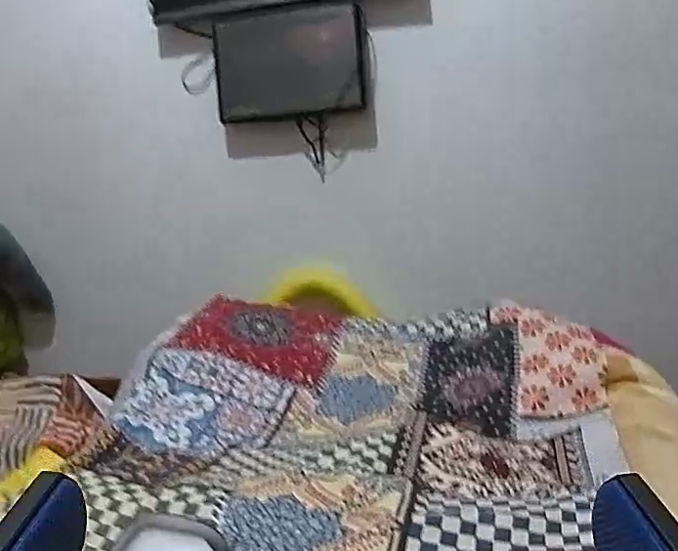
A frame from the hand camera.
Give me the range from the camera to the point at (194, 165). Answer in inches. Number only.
65.7
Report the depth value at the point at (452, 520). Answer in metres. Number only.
0.456
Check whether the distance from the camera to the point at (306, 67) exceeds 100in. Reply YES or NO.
NO
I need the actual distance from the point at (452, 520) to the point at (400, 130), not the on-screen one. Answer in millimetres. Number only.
1249
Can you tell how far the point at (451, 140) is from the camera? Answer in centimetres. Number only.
154.6
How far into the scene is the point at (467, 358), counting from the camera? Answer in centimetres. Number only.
89.4
